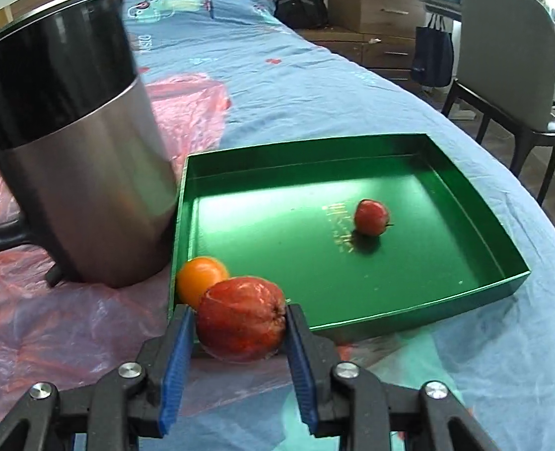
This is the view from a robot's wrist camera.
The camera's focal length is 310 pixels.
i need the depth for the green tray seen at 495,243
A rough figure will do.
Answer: Its depth is about 244 mm.
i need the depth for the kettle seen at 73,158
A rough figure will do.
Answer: Its depth is about 162 mm.
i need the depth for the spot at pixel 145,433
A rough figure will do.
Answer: Its depth is about 60 mm.
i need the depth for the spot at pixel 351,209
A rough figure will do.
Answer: Its depth is about 299 mm.
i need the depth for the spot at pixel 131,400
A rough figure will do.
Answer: Its depth is about 64 mm.
